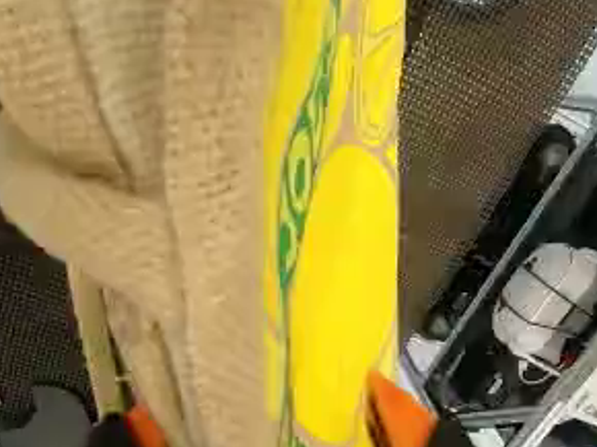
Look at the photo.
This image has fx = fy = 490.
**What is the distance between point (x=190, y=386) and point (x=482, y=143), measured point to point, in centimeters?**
34.2

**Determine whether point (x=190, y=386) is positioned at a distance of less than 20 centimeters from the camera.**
Yes.

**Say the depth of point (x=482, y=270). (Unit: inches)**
34.5

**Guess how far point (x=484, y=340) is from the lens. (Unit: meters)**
0.757

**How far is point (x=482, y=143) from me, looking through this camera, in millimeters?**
374

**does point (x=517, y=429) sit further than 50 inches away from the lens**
No.

